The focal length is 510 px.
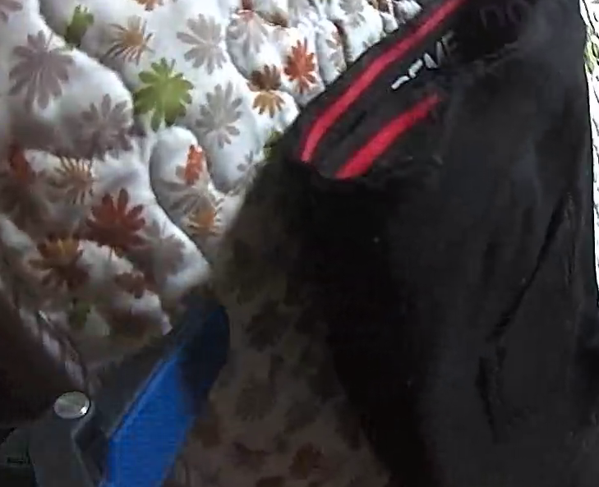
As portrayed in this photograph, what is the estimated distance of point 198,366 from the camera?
0.351 feet

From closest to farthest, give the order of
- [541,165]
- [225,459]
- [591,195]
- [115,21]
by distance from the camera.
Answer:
[115,21]
[225,459]
[541,165]
[591,195]

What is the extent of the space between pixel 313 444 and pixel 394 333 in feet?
0.173

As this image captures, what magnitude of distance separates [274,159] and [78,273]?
6.0cm

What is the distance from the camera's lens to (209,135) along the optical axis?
11.8cm

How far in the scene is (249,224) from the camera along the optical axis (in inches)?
5.16

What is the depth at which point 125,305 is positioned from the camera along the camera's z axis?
0.375 feet

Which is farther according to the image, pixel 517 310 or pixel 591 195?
pixel 591 195

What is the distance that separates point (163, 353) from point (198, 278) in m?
0.029

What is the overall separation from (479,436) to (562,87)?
0.143 m

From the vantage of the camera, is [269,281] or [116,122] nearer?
[116,122]

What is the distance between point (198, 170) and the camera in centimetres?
11.8

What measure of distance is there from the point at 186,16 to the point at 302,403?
11.5 cm

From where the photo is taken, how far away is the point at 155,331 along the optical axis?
11.9cm

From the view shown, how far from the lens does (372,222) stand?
0.121 meters

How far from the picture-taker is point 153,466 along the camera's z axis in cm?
8.7

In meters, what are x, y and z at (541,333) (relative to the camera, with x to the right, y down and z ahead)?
(0.108, 0.044, 0.210)

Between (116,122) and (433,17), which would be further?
(433,17)

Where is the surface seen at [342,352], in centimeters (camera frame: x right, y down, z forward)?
(1.2, 3.4, 15.6)

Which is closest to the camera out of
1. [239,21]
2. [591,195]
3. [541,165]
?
[239,21]

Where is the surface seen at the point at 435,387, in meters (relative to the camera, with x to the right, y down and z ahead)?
(0.041, 0.047, 0.153)

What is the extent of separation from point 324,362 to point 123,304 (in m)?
0.070

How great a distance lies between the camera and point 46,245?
101mm
